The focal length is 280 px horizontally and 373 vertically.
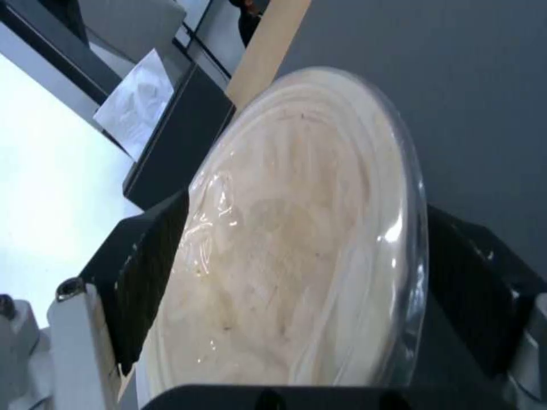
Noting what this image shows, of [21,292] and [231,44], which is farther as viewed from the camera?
[231,44]

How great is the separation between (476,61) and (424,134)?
0.131ft

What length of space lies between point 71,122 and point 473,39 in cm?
62.1

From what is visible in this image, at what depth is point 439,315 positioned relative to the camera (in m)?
0.12

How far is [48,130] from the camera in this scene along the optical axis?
0.51 m

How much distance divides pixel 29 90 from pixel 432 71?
24.79 inches

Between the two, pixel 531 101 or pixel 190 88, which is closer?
pixel 531 101

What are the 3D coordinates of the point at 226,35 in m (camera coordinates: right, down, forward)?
(-0.434, -1.199, 2.616)

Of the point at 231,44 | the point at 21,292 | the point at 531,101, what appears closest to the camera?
the point at 531,101

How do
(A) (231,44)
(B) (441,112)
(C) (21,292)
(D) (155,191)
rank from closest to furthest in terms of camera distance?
(B) (441,112), (D) (155,191), (C) (21,292), (A) (231,44)

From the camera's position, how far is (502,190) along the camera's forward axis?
0.383ft

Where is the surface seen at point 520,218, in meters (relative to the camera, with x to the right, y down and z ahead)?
(0.099, 0.005, 0.108)

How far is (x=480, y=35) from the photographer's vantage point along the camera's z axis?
157mm

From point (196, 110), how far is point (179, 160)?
0.07 meters

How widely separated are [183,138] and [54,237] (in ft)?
1.07

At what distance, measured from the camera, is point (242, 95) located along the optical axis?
0.48m

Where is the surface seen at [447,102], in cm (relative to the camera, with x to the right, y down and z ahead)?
(10.0, -4.3, 15.5)

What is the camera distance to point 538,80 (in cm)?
12.4

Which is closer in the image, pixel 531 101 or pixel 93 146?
pixel 531 101

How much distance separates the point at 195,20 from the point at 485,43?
2694mm

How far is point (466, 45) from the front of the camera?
162 millimetres

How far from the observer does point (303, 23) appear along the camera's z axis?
0.39 meters

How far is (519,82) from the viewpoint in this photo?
0.426 feet
